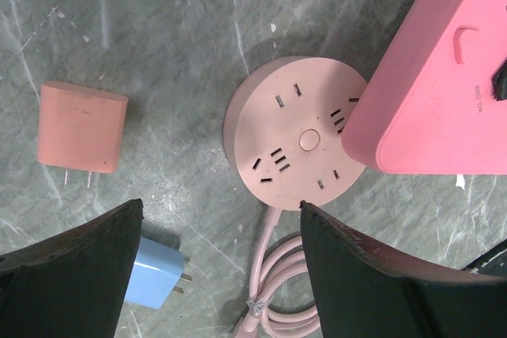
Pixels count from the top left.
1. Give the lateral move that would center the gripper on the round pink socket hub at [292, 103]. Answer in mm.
41 mm to the right
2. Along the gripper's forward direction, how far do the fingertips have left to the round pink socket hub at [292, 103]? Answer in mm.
About 66 mm
